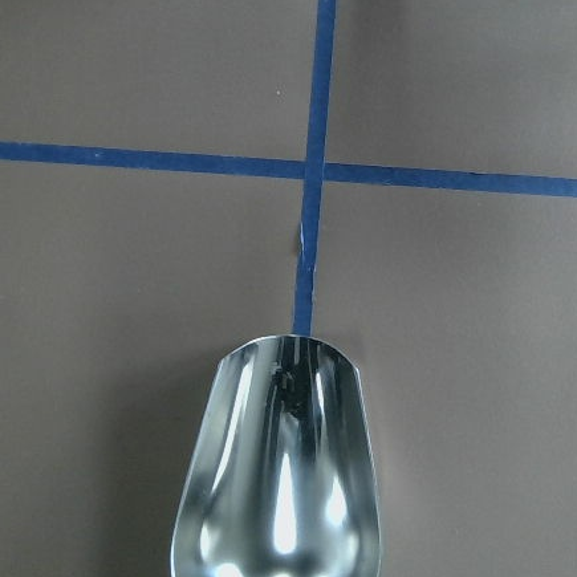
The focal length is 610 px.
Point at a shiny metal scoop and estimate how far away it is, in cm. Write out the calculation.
Location: (277, 507)
Endpoints: (192, 458), (370, 458)
Apparent size = 370 - 192 = 178 px
Physical size ≈ 8.8 cm
Depth = focal length · physical size / apparent size = 610 · 8.8 / 178 = 30.2 cm
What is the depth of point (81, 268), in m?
0.33
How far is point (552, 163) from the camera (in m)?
0.33
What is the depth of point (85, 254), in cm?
33.3
